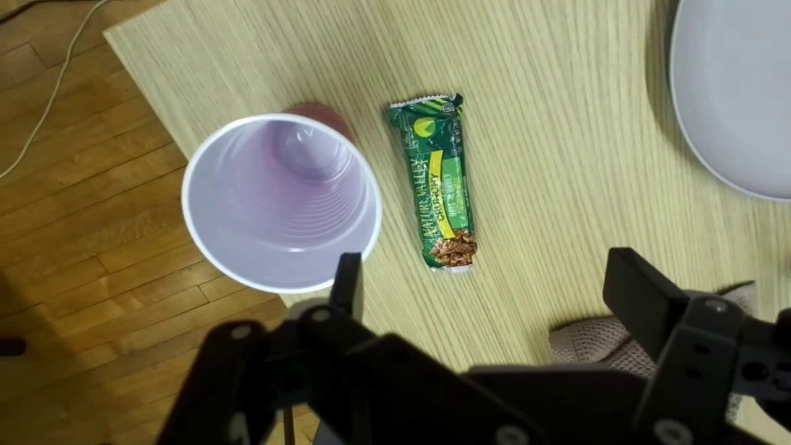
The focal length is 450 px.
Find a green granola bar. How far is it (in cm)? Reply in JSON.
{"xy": [427, 116], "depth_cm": 30.1}
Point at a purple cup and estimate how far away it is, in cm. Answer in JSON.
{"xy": [281, 198], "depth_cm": 28.8}
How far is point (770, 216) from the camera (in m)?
0.370
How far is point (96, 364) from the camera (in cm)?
126.5
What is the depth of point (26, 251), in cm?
111.6
